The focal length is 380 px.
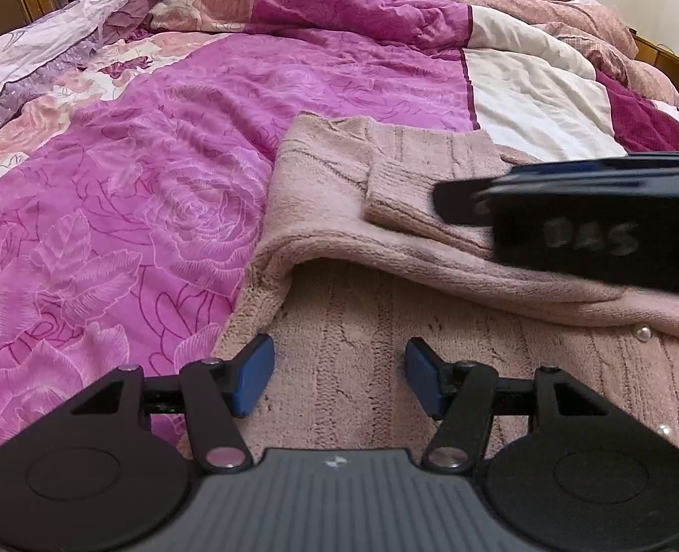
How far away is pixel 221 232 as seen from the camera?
7.80 inches

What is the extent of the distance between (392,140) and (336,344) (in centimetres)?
19.9

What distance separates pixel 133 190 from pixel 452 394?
229 millimetres

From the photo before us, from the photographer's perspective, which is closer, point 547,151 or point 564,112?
point 547,151

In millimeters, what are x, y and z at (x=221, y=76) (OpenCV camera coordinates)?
(-144, -241, 394)

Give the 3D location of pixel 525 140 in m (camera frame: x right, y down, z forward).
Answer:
(0.207, -0.149, 0.362)

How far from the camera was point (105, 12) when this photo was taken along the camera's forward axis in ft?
1.48

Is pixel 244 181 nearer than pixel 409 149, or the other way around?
pixel 244 181

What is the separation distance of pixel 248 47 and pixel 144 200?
407mm

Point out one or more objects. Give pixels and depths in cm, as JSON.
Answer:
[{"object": "pink cardigan", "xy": [389, 264], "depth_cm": 16.0}]

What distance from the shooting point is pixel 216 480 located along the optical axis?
54 mm

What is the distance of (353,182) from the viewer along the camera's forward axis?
21.6 centimetres

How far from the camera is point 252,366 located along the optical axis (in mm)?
112

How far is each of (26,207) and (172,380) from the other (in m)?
0.22

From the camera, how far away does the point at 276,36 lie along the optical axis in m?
0.55

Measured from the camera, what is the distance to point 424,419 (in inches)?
5.51

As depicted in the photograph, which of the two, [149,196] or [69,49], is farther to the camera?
[69,49]

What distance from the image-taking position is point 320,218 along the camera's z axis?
6.58 inches
